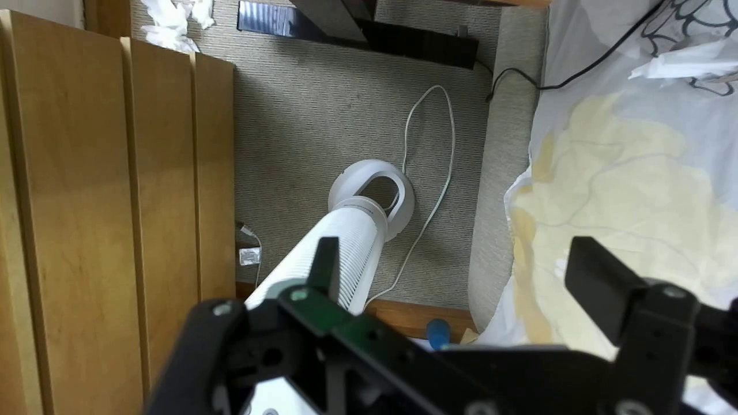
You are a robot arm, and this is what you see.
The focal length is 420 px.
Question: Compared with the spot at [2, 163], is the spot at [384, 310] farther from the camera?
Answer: yes

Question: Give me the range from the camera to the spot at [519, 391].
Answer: 3.3 inches

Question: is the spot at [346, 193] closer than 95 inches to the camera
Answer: yes

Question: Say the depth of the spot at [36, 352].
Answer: 23.6 inches

